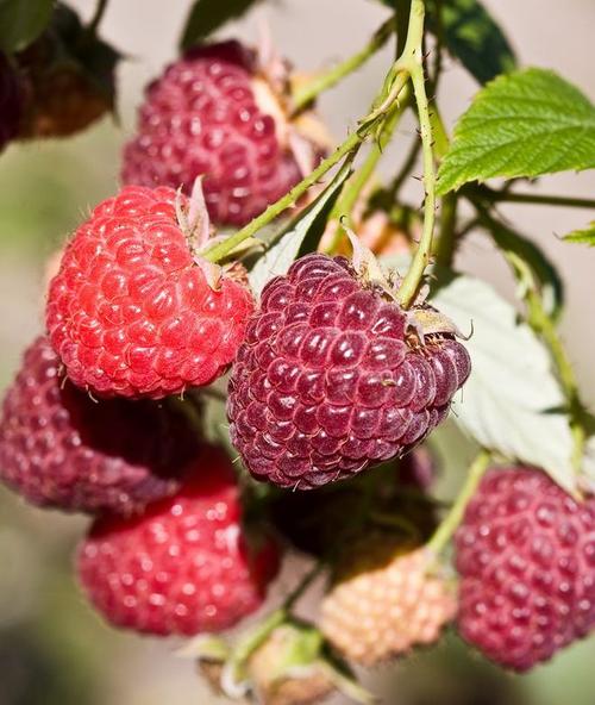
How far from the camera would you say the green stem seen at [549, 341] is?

18.1 cm

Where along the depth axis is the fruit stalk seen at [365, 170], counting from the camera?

16.7 cm

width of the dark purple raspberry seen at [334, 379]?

2.0 cm

